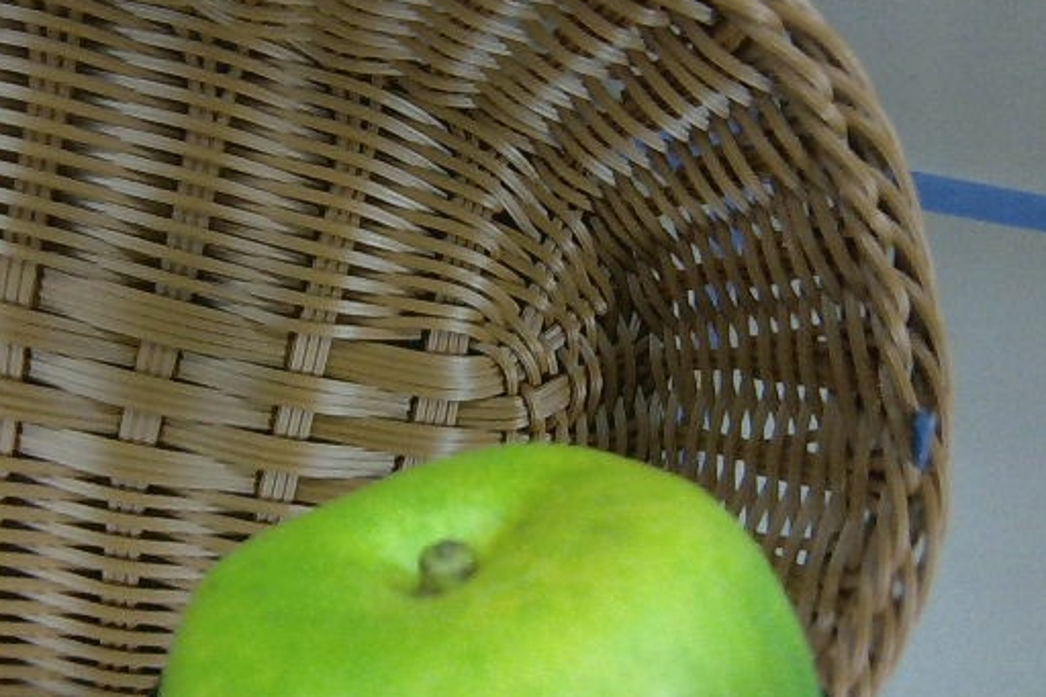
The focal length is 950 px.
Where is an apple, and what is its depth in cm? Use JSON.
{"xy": [528, 630], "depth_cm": 12.0}
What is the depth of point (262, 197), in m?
0.22
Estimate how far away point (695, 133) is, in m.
0.20
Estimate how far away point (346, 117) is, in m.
0.22
